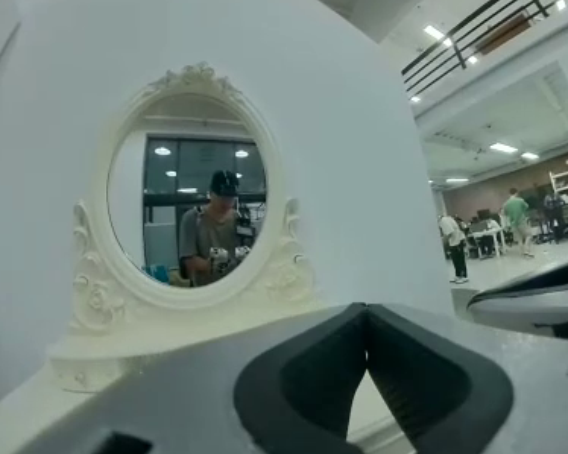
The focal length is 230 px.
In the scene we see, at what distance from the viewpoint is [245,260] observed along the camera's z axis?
2.184 feet

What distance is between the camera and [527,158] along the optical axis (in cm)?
309.4

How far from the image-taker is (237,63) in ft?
2.35

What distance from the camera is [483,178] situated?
393.6 centimetres

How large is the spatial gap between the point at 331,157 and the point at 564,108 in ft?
15.26

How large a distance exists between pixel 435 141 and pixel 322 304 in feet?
12.91

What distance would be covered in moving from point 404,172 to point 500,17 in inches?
129.56

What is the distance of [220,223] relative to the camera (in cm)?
70.6

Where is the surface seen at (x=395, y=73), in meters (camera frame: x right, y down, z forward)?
(0.584, -0.881, 1.009)

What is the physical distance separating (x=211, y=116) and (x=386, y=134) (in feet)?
2.39

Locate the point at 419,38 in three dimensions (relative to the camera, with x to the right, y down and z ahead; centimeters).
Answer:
(262.5, -408.5, 328.1)

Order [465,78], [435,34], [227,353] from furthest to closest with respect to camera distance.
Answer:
[435,34] → [465,78] → [227,353]

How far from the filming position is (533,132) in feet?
7.96

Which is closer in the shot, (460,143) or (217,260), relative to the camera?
(217,260)

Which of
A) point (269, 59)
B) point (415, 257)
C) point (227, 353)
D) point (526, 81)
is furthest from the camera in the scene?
point (526, 81)

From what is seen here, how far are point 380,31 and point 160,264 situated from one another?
5.15m

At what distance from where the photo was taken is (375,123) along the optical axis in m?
0.89

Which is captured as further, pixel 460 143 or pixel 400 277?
pixel 460 143

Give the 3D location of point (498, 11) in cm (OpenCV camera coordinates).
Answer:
(251.3, -281.0, 124.0)

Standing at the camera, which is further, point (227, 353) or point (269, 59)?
point (269, 59)

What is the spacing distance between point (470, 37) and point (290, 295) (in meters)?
3.93

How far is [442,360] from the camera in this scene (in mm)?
56

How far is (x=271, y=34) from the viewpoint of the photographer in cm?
77.0
